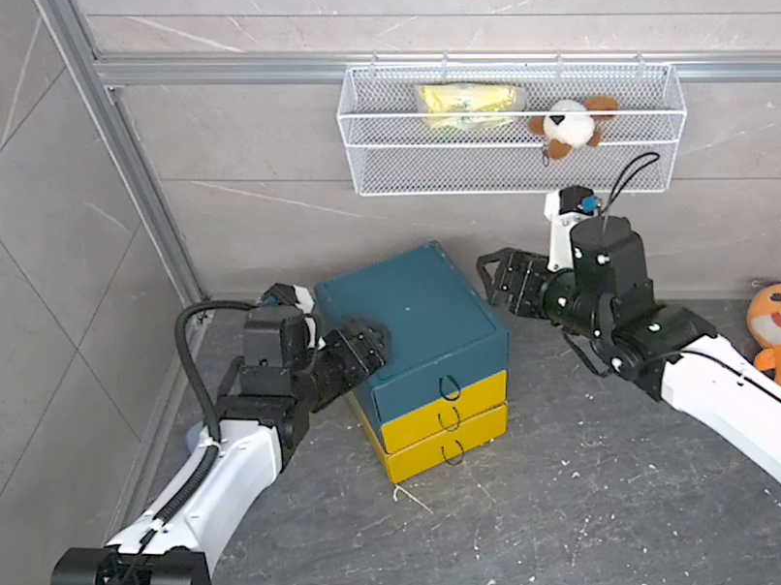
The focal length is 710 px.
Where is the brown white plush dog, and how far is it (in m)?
(567, 126), 0.872 m
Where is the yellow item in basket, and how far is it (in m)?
(444, 107), 0.855 m
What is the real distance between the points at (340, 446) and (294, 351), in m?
0.37
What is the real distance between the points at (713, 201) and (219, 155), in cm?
76.4
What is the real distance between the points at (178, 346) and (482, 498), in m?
0.47
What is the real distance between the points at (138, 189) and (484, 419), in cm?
62.7
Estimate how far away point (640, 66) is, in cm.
91.7
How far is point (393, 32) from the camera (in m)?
0.92
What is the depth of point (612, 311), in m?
0.66
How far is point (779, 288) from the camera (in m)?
1.14
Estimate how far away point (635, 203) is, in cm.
111.8
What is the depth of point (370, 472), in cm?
101.6
